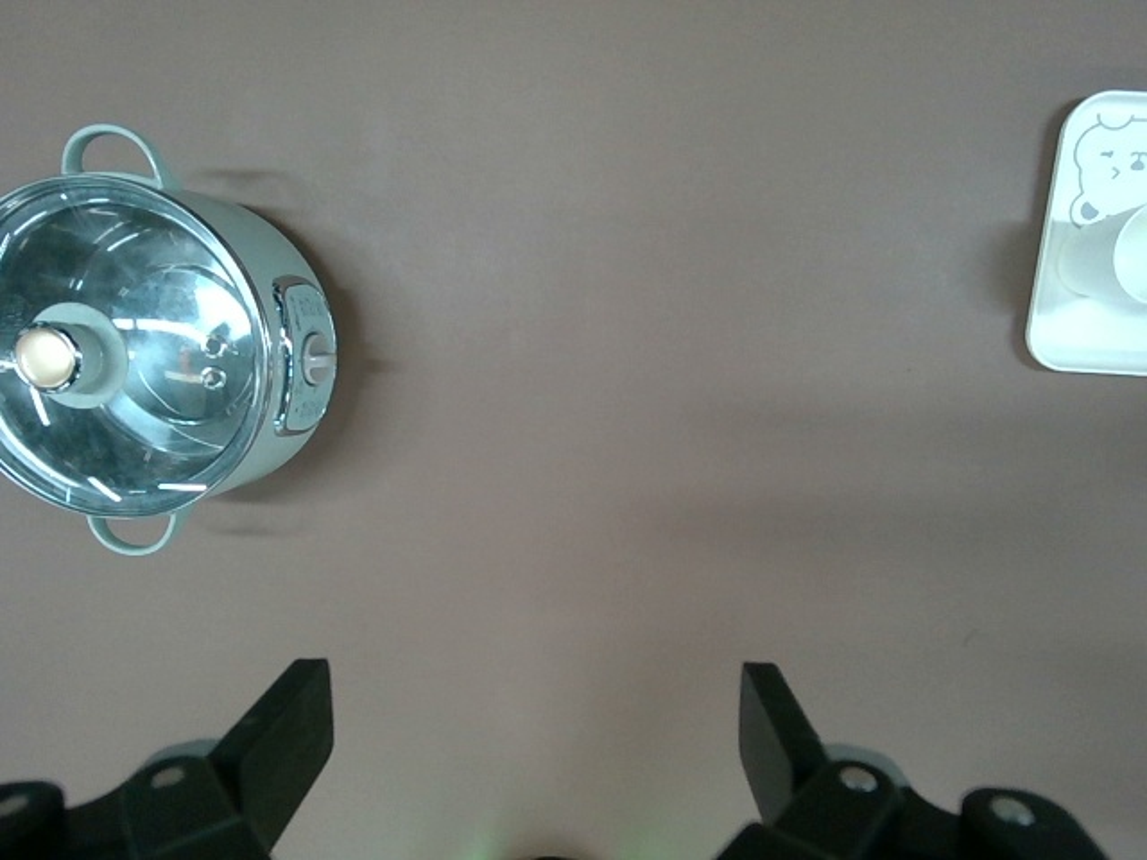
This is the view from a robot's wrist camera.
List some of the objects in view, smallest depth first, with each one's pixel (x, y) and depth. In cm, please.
white cup: [1106, 260]; 50.3 cm
electric cooking pot: [165, 348]; 54.5 cm
white tray: [1099, 172]; 56.0 cm

